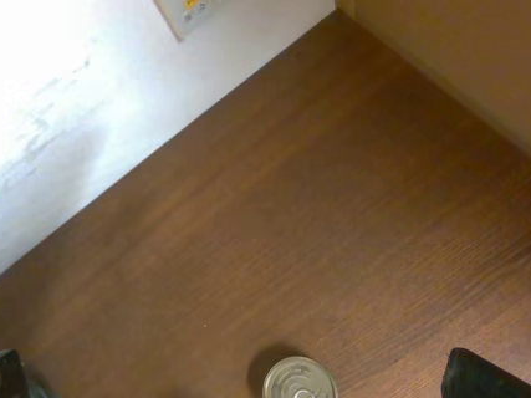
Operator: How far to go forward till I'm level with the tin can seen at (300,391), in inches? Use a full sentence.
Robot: Ignoring sideways offset, the tin can seen at (300,391) is ahead of the fingertips along the approach axis by 9.1 in.
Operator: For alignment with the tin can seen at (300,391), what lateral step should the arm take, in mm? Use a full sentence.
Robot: Lining my fingers up with the tin can seen at (300,391) takes a sideways move of 63 mm to the right.
